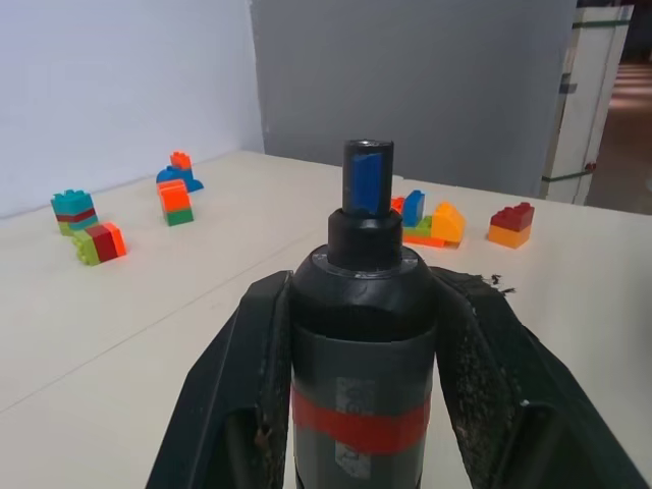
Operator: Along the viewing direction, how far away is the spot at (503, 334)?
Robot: 6.7 cm
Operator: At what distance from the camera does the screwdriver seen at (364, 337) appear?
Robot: 7.8 cm
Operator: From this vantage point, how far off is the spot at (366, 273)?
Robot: 8.1 cm
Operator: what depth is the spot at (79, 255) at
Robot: 41.5 cm
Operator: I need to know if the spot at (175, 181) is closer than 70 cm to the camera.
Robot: Yes
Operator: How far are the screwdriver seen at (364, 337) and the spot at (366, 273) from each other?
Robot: 1.3 cm
